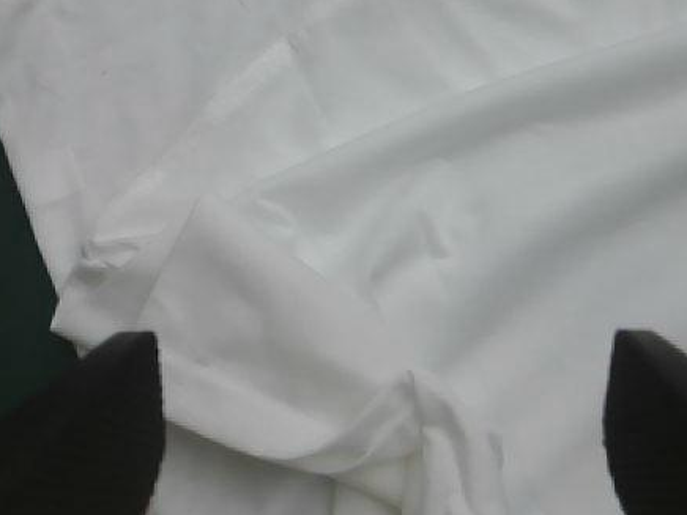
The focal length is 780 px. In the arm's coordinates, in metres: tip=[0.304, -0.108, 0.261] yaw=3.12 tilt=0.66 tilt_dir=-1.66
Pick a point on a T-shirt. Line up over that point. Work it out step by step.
T-shirt: at (593, 156)
Spot straight below the gripper: (367, 406)
Gap right in the picture: about 0.099 m
Gap up in the picture: about 0.100 m
Picture right, in the arm's axes = (cos(yaw), sin(yaw)) = (cos(3.12), sin(3.12)) = (-1.000, 0.022)
Picture up, in the arm's axes = (-sin(yaw), cos(yaw)) = (-0.022, -1.000)
Move = gap right * picture right + gap up * picture up = 0.099 * (-1.000, 0.022) + 0.100 * (-0.022, -1.000) = (-0.101, -0.098) m
New position = tip + move = (0.304, -0.108) + (-0.101, -0.098) = (0.203, -0.206) m
Distance to move = sqrt((-0.101)^2 + (-0.098)^2) = 0.141 m
Lined up already (within 0.02 m)? 0.141 >= 0.02, so no
